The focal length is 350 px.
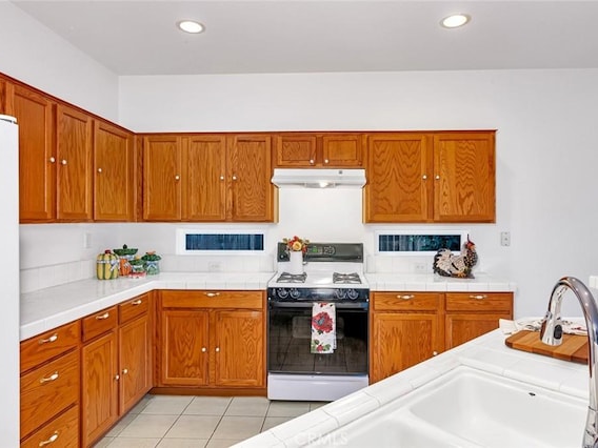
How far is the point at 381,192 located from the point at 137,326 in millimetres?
2129

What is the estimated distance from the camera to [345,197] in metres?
3.21

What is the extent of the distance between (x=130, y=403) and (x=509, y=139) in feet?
12.2

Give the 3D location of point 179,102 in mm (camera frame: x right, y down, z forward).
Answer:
(-1108, -1131, 3302)

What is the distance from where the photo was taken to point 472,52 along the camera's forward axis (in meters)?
2.77

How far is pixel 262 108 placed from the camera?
3.26 meters

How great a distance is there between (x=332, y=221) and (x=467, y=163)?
124 cm

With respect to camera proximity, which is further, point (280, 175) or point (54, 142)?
point (280, 175)

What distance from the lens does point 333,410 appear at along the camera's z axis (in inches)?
34.1

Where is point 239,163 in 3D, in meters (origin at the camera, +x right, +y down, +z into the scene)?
(-0.50, -0.51, 2.98)

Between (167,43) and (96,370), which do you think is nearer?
(96,370)

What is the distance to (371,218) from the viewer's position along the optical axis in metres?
2.94

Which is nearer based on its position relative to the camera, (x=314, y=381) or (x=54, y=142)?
(x=54, y=142)

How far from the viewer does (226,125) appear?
3271mm

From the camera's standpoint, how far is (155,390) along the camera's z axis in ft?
9.24

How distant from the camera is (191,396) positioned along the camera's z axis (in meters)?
2.79

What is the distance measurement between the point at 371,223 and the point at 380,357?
1.07m

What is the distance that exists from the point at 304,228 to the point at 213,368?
4.55 ft

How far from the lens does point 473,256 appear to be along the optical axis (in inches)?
118

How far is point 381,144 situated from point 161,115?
2039 mm

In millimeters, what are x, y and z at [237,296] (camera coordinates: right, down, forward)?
(-473, 556, 2729)
